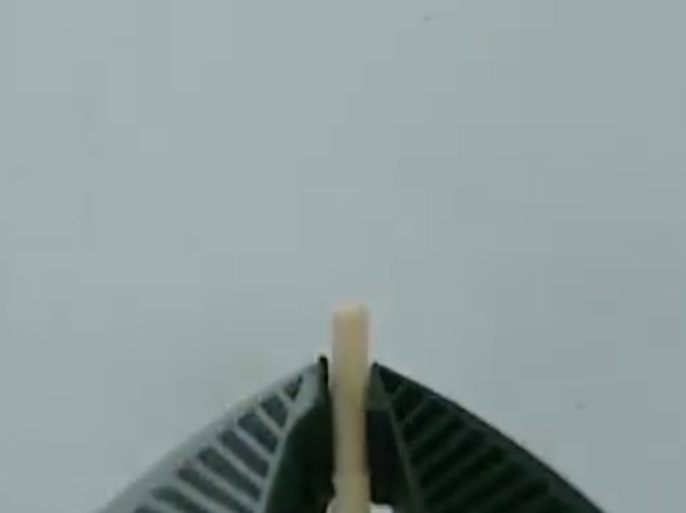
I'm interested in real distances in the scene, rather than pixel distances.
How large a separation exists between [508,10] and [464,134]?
1.94 inches

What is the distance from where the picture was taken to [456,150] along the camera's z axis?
13.66 inches

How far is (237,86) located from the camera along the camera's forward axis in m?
0.319

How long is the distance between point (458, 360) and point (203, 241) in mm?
125

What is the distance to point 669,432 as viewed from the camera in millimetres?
436

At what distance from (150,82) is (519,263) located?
0.167 m

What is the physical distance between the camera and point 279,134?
33.0 centimetres

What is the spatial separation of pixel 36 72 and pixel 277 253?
0.351 feet

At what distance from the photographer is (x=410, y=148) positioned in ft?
1.124

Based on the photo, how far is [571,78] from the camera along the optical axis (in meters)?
0.342

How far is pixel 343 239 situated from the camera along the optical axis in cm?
35.5

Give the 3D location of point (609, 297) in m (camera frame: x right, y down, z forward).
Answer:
(0.119, 0.018, 0.392)

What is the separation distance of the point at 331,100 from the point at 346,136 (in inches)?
0.61

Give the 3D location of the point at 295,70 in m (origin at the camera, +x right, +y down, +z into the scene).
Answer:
(-0.017, -0.066, 0.320)

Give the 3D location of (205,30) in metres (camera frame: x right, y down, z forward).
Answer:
(-0.046, -0.076, 0.307)

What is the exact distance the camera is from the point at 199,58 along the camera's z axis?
31.1cm

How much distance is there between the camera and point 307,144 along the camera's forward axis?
1.095ft

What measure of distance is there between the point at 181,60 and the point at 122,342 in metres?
0.114
